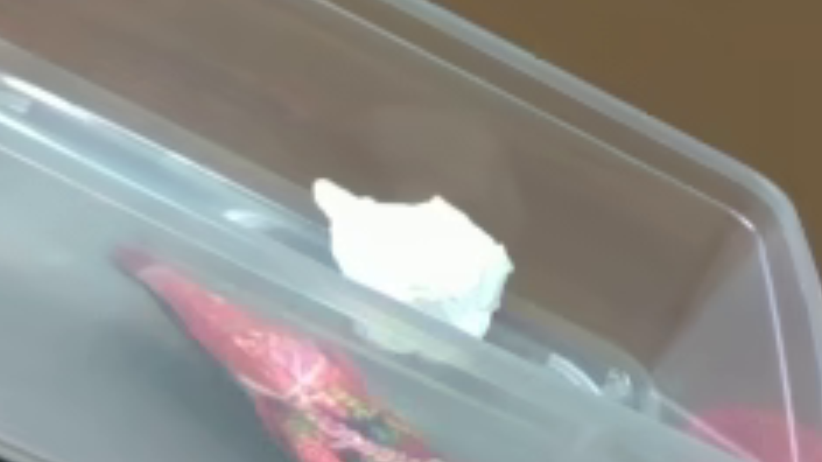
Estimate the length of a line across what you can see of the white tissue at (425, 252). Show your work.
True size ≈ 6.9 cm
Edges: (315, 201), (503, 288)
Size in pixels = √((503 - 315)² + (288 - 201)²) = 207 px
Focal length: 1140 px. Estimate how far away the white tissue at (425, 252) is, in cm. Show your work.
Depth = focal length · true size / size in pixels = 1140 · 6.9 / 207 = 38.0 cm
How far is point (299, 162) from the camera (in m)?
0.43
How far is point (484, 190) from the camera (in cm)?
42.5
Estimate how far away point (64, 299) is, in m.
0.26
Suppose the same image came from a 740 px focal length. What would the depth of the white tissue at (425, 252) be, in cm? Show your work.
Depth = focal length · true size / size in pixels = 740 · 6.9 / 207 = 24.7 cm
